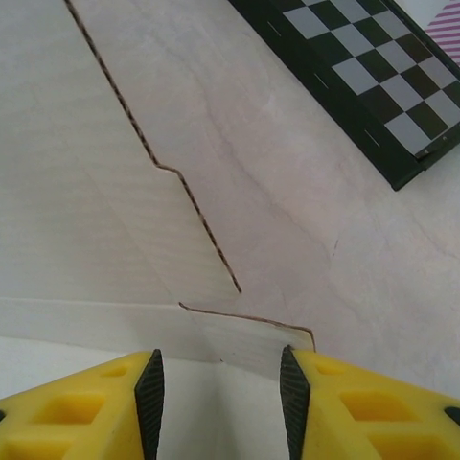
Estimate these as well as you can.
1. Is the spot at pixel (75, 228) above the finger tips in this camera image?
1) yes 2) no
1
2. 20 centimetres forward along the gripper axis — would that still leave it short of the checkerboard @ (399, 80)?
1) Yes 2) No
1
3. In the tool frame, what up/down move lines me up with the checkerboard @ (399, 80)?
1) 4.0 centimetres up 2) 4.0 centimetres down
1
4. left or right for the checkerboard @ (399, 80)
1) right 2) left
1
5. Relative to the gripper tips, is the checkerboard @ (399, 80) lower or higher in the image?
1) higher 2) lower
1
